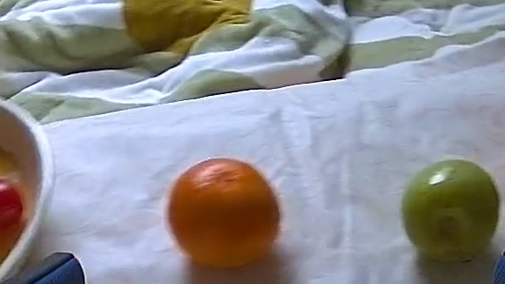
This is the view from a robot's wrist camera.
Tell me which way the green apple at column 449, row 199 should move sideways to be centred in the frame.
left
Quick check: is the green apple less than 30 millimeters wide? Yes or no?
no
